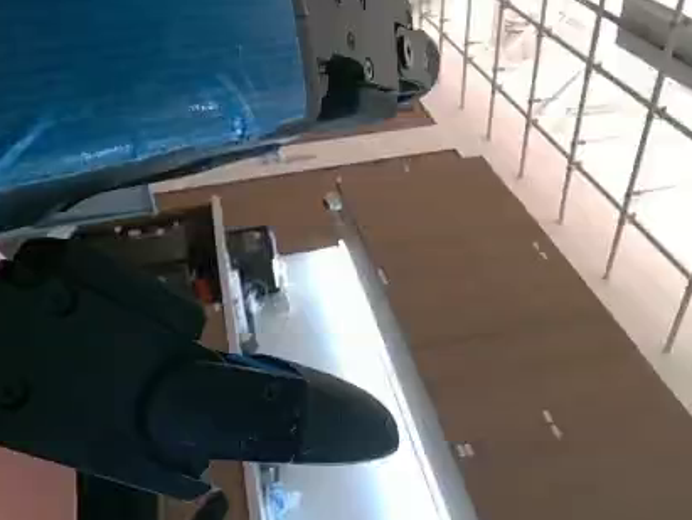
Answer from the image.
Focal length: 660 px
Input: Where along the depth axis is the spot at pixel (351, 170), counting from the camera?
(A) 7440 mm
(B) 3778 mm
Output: B
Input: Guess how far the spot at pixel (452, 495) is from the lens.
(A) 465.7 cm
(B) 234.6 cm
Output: B
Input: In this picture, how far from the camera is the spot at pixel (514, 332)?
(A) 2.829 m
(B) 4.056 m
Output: A
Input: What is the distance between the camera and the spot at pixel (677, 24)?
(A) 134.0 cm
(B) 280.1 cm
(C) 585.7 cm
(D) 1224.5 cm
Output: B
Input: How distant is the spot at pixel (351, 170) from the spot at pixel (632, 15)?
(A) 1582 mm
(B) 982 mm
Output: A
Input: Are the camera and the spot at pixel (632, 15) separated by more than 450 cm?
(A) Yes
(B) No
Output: B
